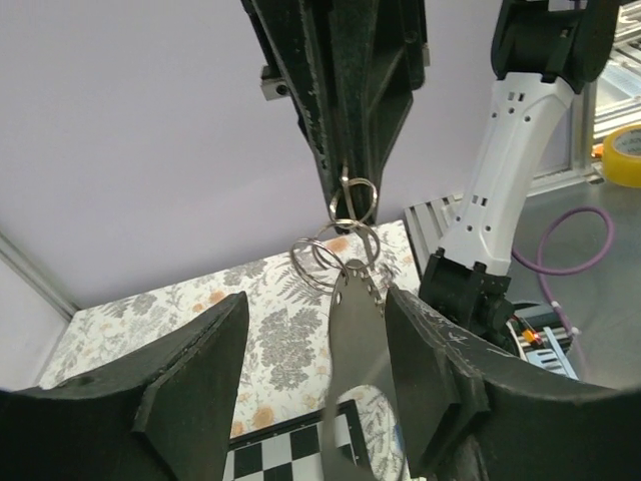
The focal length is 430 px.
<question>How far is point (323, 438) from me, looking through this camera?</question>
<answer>478 mm</answer>
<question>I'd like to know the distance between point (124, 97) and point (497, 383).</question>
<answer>699 mm</answer>
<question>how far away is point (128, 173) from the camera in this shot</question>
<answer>722 mm</answer>
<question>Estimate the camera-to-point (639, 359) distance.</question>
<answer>456 mm</answer>
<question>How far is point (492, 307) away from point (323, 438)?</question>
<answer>234 mm</answer>
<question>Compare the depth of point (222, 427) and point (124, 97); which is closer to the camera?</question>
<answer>point (222, 427)</answer>
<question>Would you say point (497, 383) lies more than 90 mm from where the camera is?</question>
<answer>no</answer>
